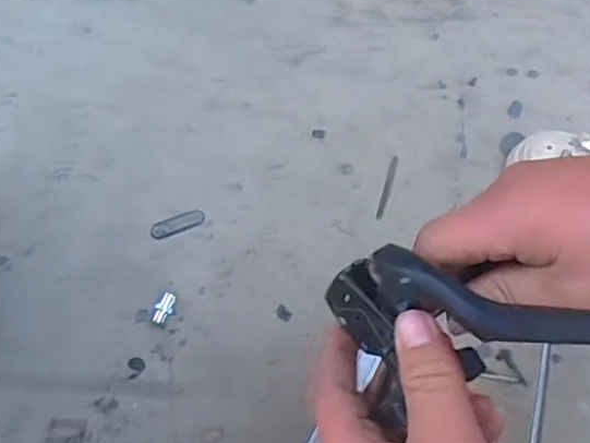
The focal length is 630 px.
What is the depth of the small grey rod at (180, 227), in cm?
82.0
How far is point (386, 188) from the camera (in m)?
0.836
